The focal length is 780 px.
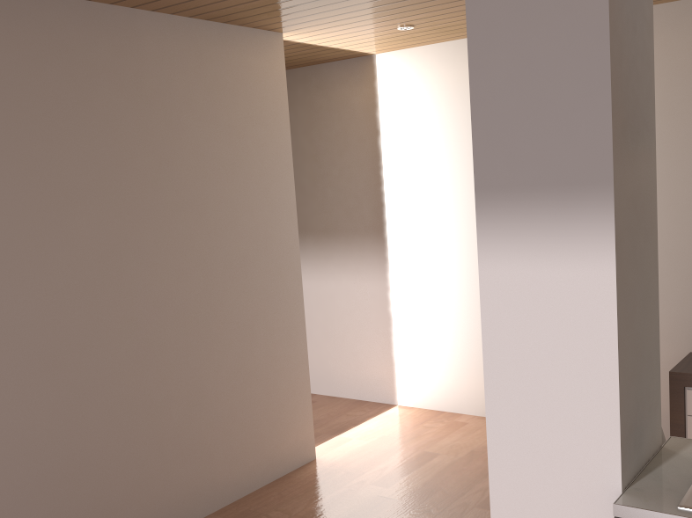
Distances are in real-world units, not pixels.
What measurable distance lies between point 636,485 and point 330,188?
4.41m

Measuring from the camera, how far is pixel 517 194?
84.9 inches

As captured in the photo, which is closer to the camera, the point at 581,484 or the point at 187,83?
the point at 581,484

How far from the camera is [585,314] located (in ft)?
6.82

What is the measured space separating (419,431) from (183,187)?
2.46m

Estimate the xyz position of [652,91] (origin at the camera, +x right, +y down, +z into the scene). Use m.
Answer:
(0.90, -0.49, 2.27)

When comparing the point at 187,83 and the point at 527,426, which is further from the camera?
the point at 187,83

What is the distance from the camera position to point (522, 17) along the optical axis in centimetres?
208

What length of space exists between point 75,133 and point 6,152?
35 cm

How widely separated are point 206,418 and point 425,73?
2895 millimetres

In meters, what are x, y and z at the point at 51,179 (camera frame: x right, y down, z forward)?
(-1.32, -0.36, 3.56)

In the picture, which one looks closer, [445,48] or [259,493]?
[259,493]

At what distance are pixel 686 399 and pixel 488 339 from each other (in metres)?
2.57

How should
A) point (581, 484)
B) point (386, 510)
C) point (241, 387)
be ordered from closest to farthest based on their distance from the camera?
1. point (581, 484)
2. point (386, 510)
3. point (241, 387)

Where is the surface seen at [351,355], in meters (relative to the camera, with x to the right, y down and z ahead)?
(0.05, 0.79, 6.34)

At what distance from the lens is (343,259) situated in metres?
6.26

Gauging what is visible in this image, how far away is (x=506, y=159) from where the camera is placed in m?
2.16

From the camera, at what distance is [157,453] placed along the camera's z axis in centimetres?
403

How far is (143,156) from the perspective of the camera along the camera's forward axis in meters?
3.96

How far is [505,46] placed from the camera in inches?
83.5

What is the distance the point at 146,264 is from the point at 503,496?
2.34 meters

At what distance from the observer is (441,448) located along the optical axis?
5.07m

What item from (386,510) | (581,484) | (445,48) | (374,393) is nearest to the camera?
(581,484)
